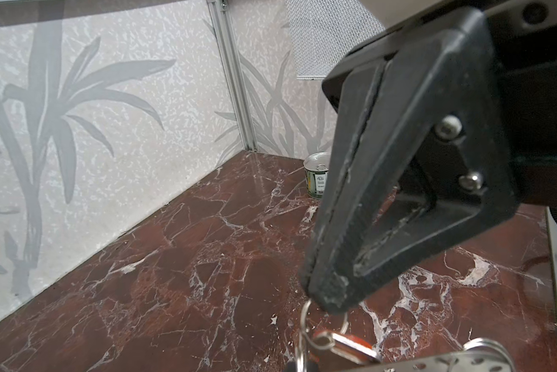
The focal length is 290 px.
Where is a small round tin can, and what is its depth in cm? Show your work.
Position in the image: (317, 162)
Opposite edges: (316, 153), (316, 198)
Apparent size = 198 - 153 = 45 px
Real size ~ 8.8 cm
Distance from the camera = focal length * real size / apparent size = 290 * 8.8 / 45 = 56.7 cm
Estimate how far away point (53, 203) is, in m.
0.510
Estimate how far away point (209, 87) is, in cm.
74.5
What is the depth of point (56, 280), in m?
0.514
